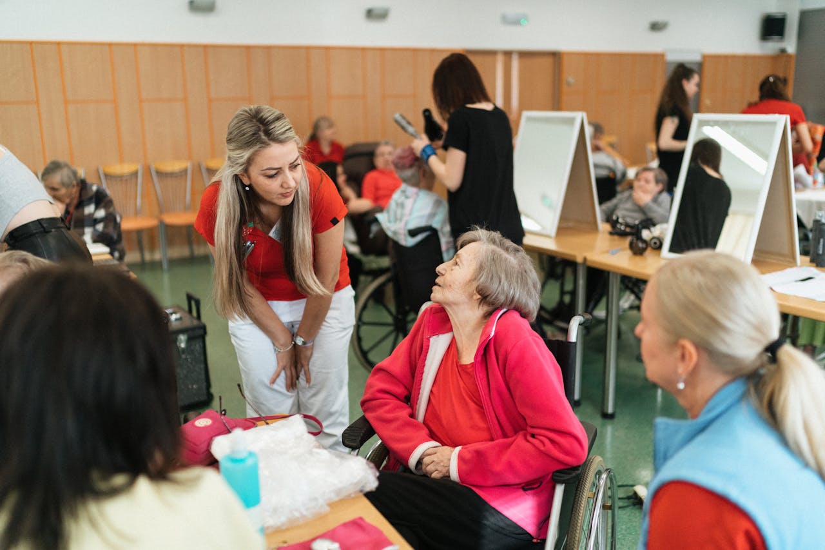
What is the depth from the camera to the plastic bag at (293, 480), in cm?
141.0
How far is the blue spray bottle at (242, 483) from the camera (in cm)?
108.7
